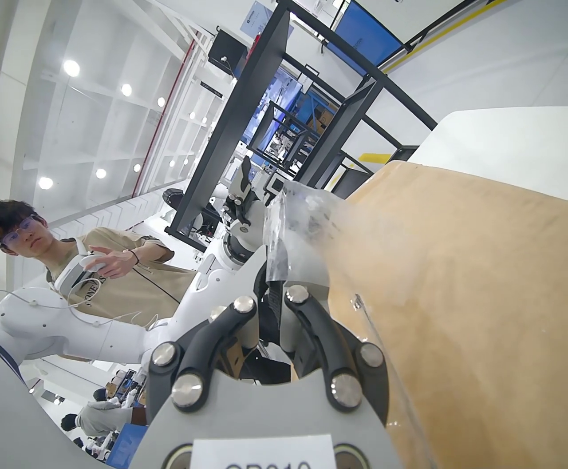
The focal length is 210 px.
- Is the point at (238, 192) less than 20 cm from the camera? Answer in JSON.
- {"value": false}
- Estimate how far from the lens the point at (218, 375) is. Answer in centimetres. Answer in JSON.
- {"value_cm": 7}
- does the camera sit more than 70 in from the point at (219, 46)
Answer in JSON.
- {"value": true}
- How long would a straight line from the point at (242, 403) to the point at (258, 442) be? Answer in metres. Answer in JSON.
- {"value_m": 0.01}
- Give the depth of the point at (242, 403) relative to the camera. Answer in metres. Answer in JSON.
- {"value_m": 0.06}
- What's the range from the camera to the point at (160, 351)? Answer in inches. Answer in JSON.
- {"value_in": 3}
